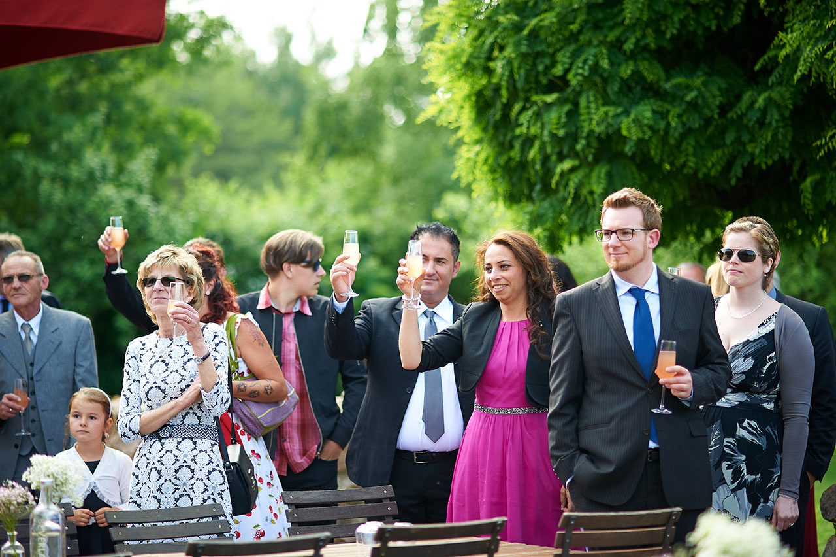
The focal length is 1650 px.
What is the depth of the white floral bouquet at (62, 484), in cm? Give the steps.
Endpoints: (22, 476), (84, 484)
True span ≈ 25.4 cm
Apparent span = √((84 - 22)² + (484 - 476)²) = 63 px
Depth = focal length × true span / apparent span = 1650 × 25.4 / 63 = 665.2 cm
